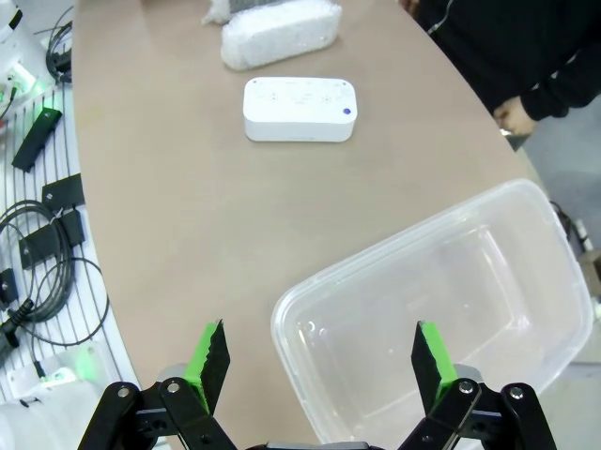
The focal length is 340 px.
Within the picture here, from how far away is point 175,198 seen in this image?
395 millimetres

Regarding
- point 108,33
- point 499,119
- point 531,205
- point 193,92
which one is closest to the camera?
point 531,205

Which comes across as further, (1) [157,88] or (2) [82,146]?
(1) [157,88]

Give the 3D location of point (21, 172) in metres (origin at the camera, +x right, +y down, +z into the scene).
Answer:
(-0.587, -0.124, 0.537)

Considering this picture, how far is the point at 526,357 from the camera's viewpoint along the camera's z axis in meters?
0.360

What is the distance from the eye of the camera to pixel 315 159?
41.9cm

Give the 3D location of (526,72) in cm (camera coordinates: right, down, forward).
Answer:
(43.0, -30.5, 50.2)

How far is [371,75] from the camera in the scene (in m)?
0.464

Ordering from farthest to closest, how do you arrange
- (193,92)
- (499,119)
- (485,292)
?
(499,119) → (193,92) → (485,292)

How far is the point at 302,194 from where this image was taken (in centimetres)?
40.5

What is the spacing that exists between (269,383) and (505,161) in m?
0.445

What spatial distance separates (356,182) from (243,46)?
233 millimetres

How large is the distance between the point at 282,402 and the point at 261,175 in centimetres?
26.4

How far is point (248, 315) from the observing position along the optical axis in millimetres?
364

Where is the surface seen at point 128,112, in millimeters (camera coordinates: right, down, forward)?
(-247, -171, 426)

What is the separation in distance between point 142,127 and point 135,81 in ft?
0.311

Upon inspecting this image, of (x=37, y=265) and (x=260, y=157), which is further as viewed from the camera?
(x=37, y=265)

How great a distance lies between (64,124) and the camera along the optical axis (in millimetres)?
579

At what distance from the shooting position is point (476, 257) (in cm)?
39.7

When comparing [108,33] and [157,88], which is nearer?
[157,88]

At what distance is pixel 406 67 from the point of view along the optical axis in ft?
1.557

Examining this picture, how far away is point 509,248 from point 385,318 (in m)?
0.191

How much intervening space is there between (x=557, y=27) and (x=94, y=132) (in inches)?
30.56
